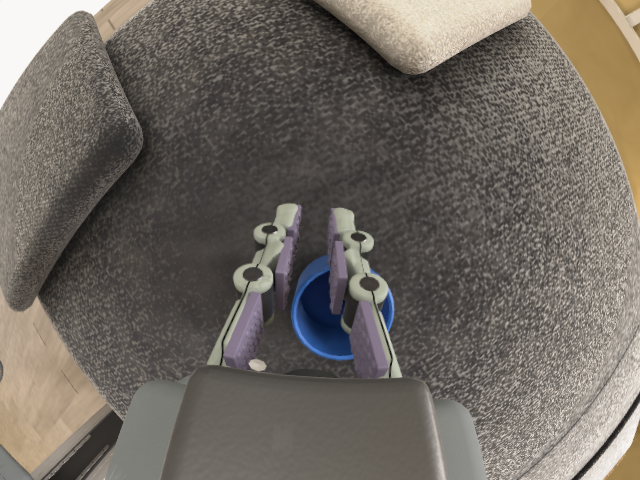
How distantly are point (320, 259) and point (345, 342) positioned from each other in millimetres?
61

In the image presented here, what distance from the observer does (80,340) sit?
19.7 cm

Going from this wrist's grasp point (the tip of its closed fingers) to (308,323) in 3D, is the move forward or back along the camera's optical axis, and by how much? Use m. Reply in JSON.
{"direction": "forward", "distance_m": 0.044}

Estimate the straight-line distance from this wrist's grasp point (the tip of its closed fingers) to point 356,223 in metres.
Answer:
0.07

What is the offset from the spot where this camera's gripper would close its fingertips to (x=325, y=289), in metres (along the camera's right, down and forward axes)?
(0.008, 0.038, 0.058)

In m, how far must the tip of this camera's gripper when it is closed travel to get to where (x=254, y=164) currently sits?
0.09

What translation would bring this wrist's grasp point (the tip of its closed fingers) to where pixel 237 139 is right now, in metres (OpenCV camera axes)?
(-0.062, -0.080, 0.053)

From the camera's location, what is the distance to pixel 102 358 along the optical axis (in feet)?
0.65

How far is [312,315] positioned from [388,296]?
0.07 metres

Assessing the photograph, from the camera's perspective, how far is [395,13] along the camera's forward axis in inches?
5.62

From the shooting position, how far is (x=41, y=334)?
0.90 metres

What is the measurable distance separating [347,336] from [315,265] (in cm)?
5.9

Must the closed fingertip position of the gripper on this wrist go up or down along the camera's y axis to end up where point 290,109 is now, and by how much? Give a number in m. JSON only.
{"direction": "up", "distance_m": 0.104}

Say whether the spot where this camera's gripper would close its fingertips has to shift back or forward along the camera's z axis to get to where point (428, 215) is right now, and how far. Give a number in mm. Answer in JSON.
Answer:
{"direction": "forward", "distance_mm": 60}

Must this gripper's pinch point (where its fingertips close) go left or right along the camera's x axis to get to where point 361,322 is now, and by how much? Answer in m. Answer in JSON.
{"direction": "right", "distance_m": 0.017}

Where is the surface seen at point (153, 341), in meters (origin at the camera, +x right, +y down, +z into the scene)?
(-0.155, 0.094, 0.199)

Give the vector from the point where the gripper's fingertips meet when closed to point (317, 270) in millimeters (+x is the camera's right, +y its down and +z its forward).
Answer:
(2, 17, 9)

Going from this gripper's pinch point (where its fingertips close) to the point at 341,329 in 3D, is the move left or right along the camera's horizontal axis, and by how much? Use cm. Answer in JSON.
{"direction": "right", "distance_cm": 2.0}

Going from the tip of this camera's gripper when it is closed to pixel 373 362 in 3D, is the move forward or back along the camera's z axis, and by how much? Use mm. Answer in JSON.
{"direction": "back", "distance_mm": 70}

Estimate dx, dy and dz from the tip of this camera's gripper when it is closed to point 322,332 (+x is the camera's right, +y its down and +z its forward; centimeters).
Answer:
(0.5, 6.8, 4.5)
